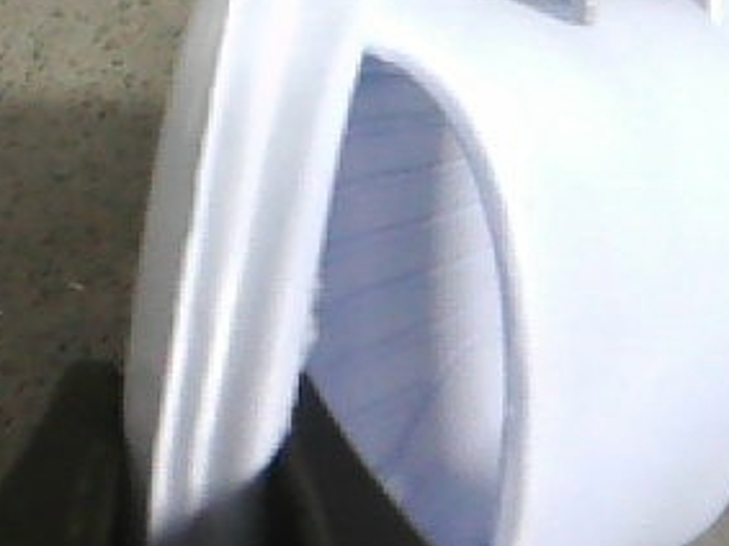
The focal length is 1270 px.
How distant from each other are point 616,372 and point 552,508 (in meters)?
0.019

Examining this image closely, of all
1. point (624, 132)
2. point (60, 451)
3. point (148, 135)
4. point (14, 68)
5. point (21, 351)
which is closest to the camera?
point (60, 451)

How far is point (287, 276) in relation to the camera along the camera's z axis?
10.4 cm

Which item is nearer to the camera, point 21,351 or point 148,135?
point 21,351

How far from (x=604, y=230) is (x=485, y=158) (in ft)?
0.074

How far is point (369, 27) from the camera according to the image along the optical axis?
0.120m

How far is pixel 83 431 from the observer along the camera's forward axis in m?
0.097

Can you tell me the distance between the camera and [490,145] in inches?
5.47

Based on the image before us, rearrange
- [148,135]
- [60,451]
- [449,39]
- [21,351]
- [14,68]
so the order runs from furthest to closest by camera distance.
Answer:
1. [148,135]
2. [14,68]
3. [21,351]
4. [449,39]
5. [60,451]

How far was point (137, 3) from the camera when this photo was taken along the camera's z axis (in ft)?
1.281

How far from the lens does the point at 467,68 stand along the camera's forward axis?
13.7cm

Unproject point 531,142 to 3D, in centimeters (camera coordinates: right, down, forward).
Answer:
(1.9, -1.5, 14.5)

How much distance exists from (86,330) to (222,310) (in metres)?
0.233

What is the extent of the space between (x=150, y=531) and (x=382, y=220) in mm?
69

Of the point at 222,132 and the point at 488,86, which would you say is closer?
the point at 222,132

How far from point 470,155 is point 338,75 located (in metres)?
0.032

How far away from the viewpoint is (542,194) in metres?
0.145

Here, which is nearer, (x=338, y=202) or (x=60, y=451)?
(x=60, y=451)

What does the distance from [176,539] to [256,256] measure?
0.022 metres

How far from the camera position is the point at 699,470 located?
17.7 cm

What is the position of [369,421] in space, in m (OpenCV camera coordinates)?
(0.000, 0.018, 0.158)

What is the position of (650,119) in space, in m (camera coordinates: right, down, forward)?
(0.036, -0.020, 0.167)

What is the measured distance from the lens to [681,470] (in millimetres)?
173
